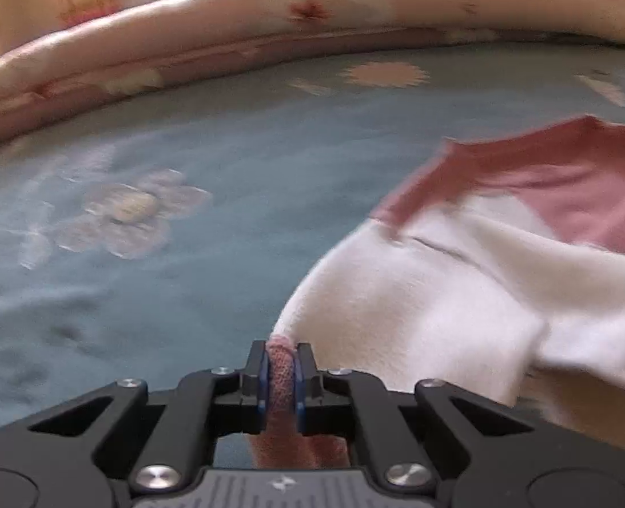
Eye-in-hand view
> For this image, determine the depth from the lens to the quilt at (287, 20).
72.4 cm.
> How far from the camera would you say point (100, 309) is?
33.0 cm.
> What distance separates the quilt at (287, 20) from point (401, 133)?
40.4 cm.
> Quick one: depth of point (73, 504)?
4.8 cm.
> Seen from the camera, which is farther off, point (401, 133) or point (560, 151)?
Point (401, 133).
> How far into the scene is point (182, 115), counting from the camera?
64.7 cm.
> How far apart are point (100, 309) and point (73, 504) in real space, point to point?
31.8 cm.
